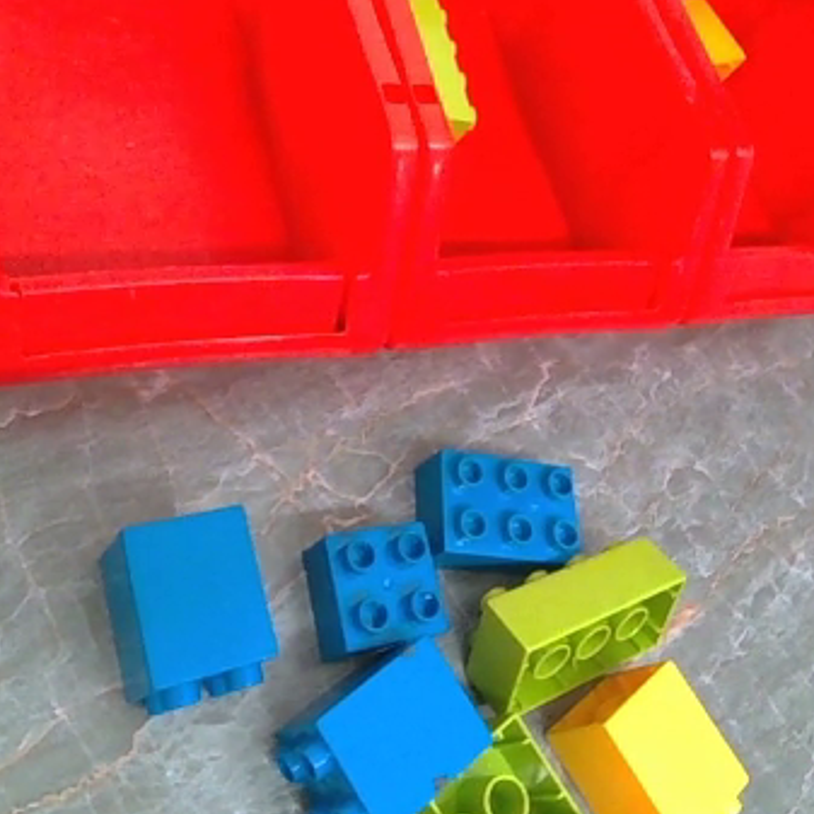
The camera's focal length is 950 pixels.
Prompt: With col = int(2 * x / width), which index would the long lime green lego at (x=554, y=631) get, column 0 or column 1?
Response: column 1

Prompt: Held up as a printed transparency and seen from its reverse side, which side of the big blue brick at (x=179, y=576) would the long lime green lego at (x=554, y=631) be on, left or right?
Response: left

